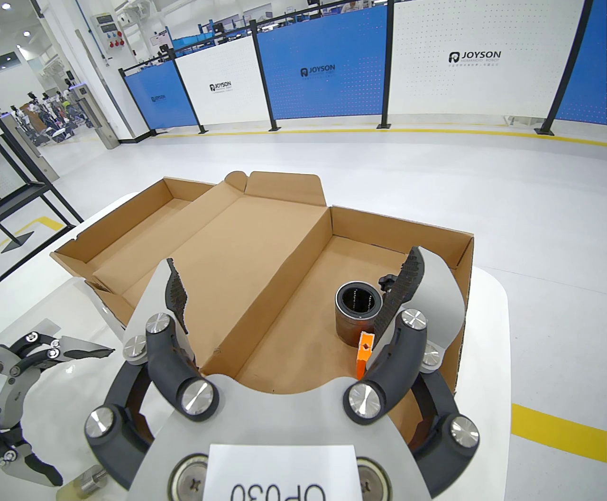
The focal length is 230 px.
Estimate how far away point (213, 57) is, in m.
2.742
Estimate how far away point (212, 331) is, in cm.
26.9
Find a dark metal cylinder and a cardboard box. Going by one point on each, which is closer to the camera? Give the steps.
Dark metal cylinder: pixel (357, 300), depth ≈ 27.4 cm
Cardboard box: pixel (260, 251), depth ≈ 35.4 cm
Depths: 27.4 < 35.4
Closer: dark metal cylinder
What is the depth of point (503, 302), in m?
0.302
